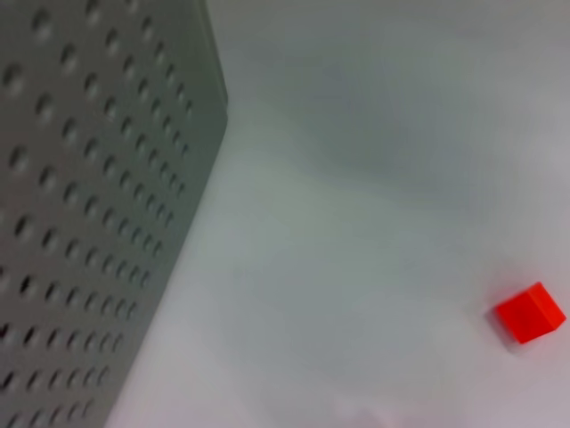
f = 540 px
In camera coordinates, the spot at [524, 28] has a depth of 22cm.
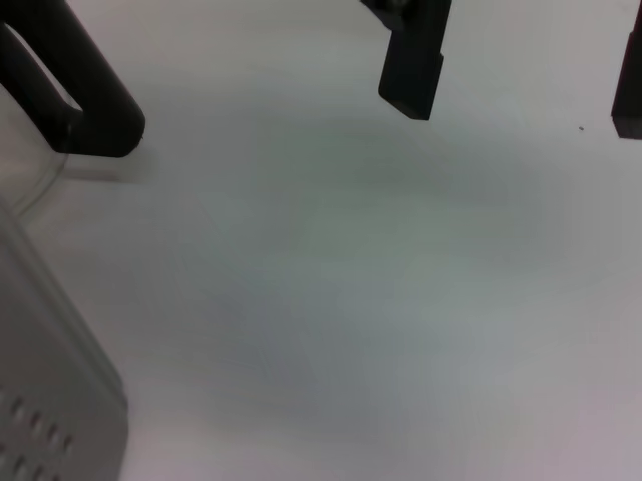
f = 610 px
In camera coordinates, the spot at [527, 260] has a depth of 25cm.
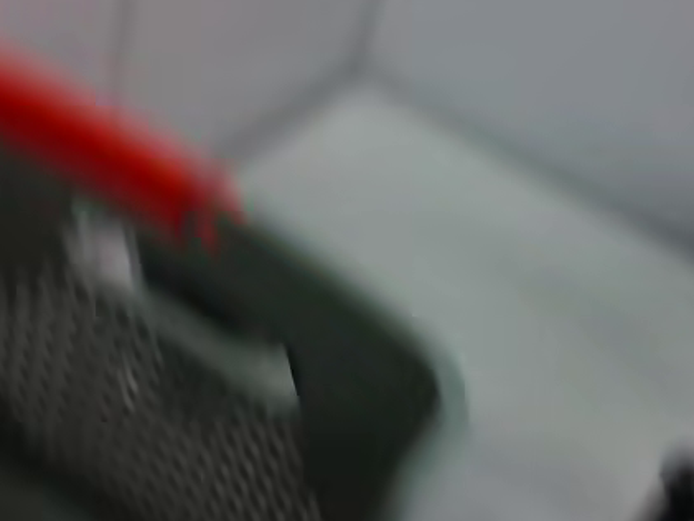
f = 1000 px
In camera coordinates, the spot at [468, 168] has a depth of 82cm.
